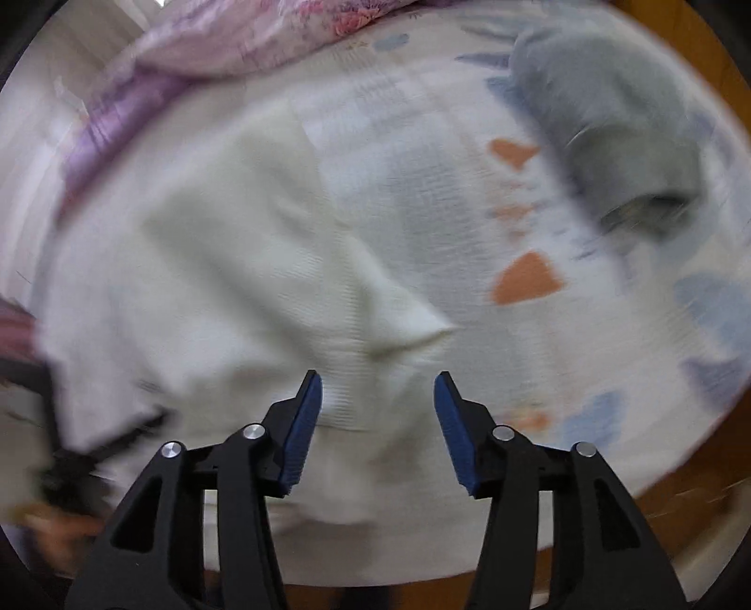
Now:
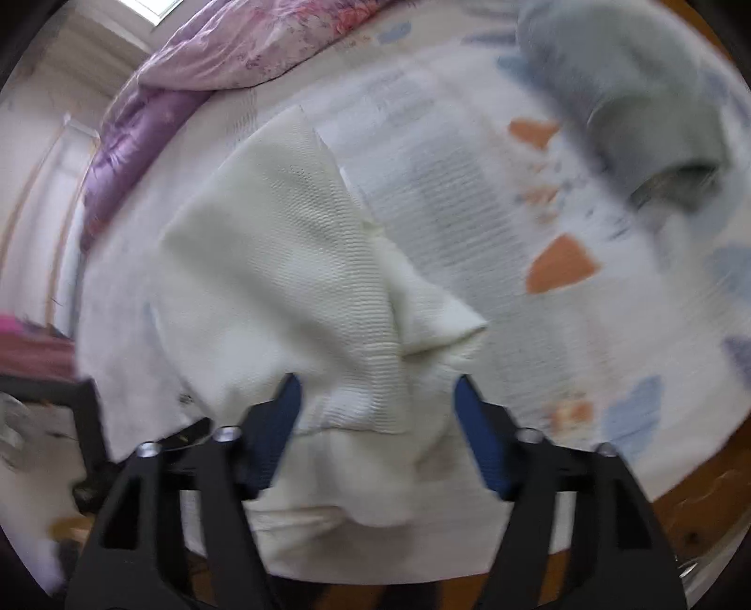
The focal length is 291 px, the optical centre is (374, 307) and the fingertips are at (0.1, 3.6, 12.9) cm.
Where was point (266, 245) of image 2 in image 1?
[241, 236]
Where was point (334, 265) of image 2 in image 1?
[307, 260]
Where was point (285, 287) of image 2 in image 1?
[256, 278]
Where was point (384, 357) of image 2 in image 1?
[349, 354]
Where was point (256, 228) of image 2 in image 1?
[236, 215]
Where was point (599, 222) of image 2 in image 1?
[568, 242]
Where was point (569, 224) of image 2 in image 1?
[538, 241]
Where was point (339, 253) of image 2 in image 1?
[313, 249]
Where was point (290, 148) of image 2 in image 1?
[275, 141]
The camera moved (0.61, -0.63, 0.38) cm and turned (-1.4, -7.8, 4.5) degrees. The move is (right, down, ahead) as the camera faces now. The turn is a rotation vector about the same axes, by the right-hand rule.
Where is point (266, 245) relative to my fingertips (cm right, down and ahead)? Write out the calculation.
Match in image 1: (241, 236)
Lens distortion: too large to triangulate
Estimated depth ≈ 18.4 cm
Right of the camera ≈ -7.3 cm
Down from the camera ≈ -4.2 cm
From the fingertips = (right, down, depth) − fingertips = (-7.3, -4.2, 18.4) − (0.1, 3.6, 12.9) = (-7.4, -7.8, 5.5) cm
Between the fingers? no
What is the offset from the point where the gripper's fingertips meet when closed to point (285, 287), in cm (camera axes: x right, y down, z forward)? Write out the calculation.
Match in image 1: (256, 278)
Lens distortion: too large to triangulate
Estimated depth ≈ 17.9 cm
Right of the camera ≈ -5.7 cm
Down from the camera ≈ -1.2 cm
From the fingertips = (right, down, depth) − fingertips = (-5.7, -1.2, 17.9) − (0.1, 3.6, 12.9) = (-5.8, -4.8, 5.0) cm
Between the fingers? no
